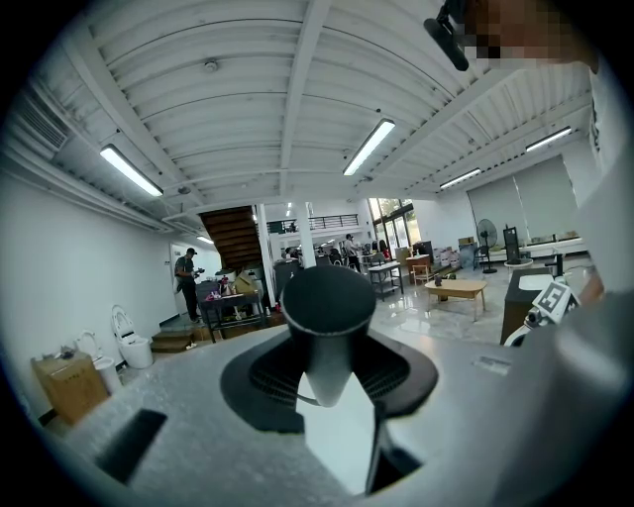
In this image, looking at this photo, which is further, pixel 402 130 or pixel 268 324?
pixel 268 324

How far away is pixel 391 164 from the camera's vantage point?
7.737 ft

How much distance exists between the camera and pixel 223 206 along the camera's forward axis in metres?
2.737

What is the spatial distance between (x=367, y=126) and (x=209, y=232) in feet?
13.250

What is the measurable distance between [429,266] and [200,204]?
236.16 inches

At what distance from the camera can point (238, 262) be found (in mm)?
4299

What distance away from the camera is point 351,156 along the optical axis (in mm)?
2342

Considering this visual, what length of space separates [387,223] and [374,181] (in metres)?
2.720

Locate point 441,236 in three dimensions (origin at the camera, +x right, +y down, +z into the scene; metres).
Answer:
(4.679, -0.586, 4.922)

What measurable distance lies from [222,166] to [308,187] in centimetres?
183.3

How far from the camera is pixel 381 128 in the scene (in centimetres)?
135.1

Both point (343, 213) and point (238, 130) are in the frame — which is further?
point (343, 213)

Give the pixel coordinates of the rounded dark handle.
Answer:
(326, 307)

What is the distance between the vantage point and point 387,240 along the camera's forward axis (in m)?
5.798

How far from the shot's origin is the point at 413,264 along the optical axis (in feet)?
12.861

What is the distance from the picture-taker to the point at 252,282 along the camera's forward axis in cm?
279.8

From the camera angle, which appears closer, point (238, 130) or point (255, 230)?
point (238, 130)

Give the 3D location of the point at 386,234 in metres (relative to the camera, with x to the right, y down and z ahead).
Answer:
(2.661, -0.691, 5.783)
